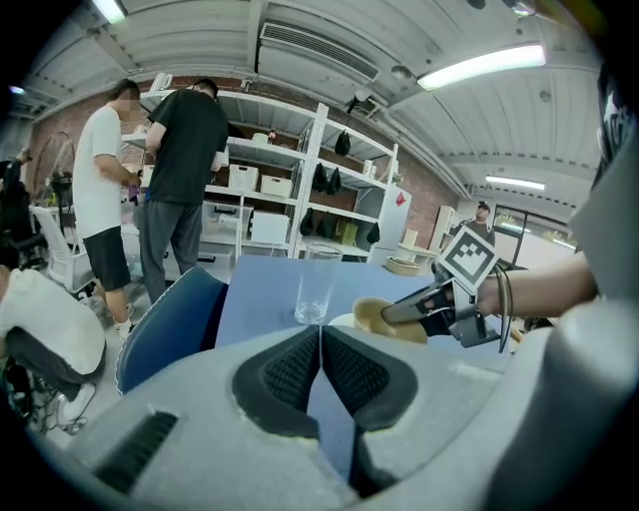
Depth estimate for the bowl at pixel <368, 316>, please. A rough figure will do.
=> 23 cm.
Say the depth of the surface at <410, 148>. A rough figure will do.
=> 211 cm.
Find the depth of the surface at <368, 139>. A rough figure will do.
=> 133 cm.
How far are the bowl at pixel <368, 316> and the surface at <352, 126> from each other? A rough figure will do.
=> 261 cm.
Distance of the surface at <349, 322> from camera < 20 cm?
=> Nope.
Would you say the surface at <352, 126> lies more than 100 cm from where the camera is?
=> Yep.
